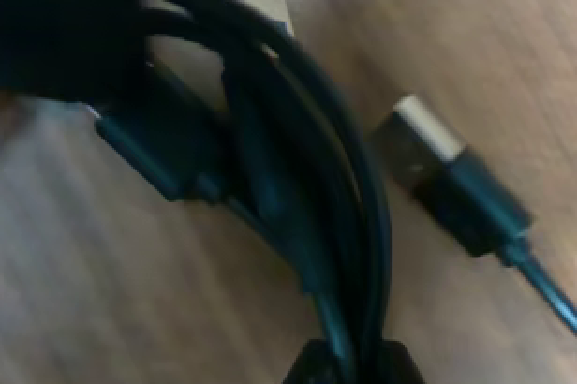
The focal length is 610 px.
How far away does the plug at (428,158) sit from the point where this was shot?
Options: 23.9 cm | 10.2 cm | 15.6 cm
10.2 cm
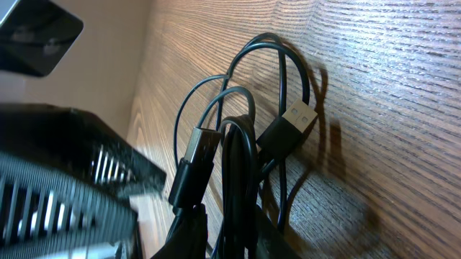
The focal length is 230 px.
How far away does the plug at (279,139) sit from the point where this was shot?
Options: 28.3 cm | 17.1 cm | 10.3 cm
10.3 cm
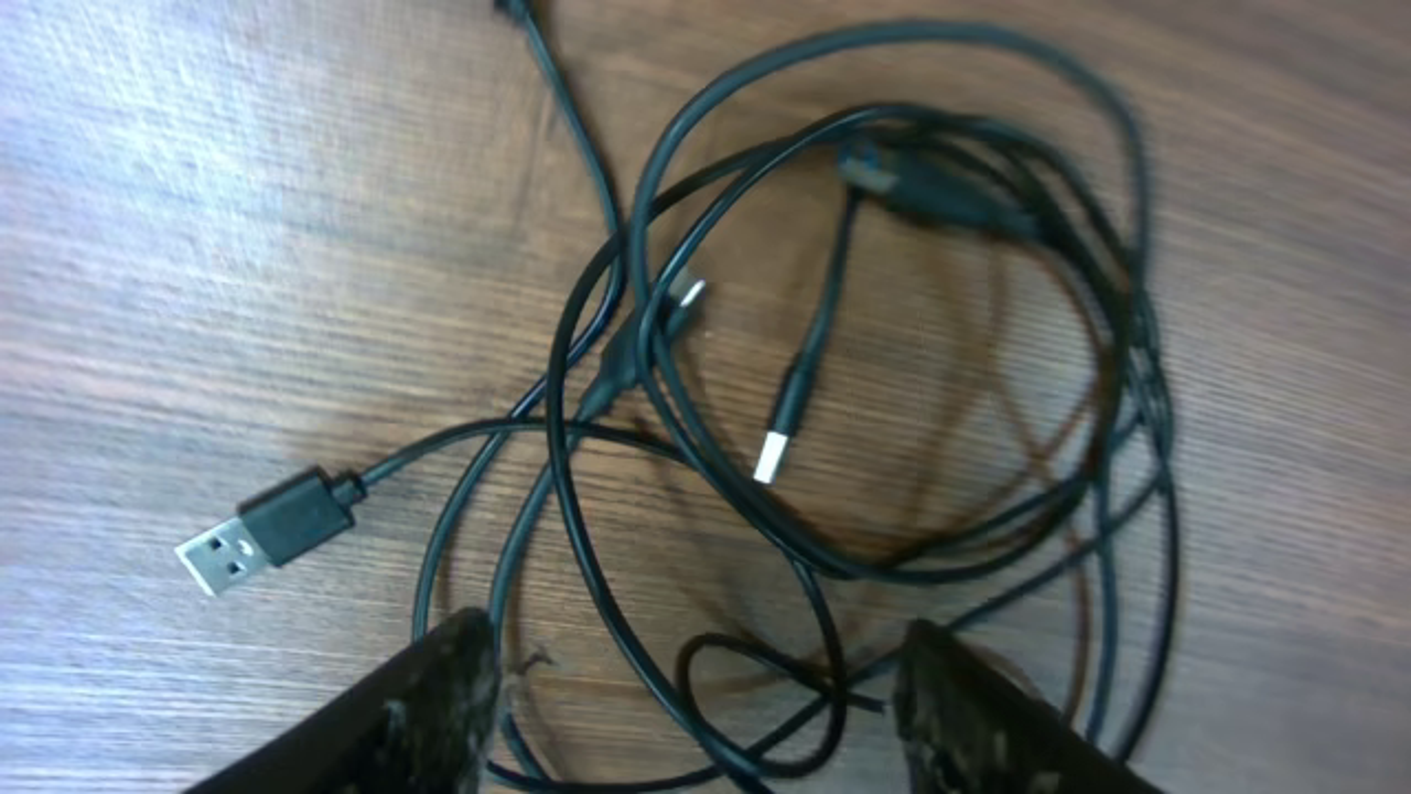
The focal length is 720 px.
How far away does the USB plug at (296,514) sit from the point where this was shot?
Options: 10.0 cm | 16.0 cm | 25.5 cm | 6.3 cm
16.0 cm
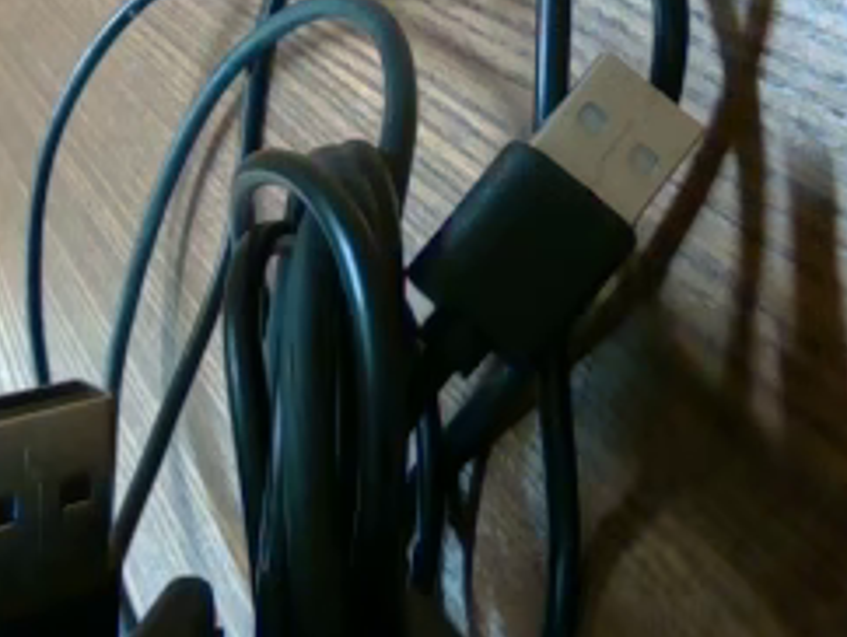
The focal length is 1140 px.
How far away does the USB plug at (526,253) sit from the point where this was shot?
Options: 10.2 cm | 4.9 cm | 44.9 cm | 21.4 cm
10.2 cm
